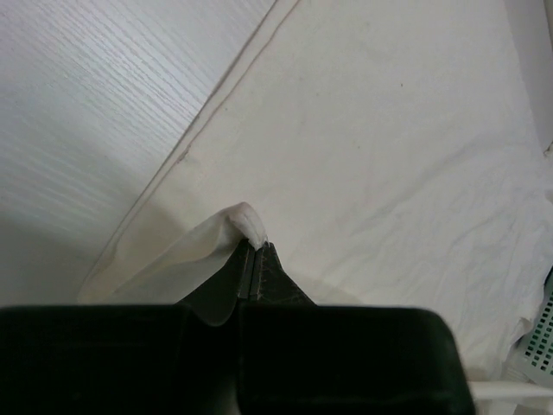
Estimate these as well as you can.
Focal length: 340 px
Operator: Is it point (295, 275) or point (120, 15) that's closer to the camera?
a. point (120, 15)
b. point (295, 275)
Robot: a
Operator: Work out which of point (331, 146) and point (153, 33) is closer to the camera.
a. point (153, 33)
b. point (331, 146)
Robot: a
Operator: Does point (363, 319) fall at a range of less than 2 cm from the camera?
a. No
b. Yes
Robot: a
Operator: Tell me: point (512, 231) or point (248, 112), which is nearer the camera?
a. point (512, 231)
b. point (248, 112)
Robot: b
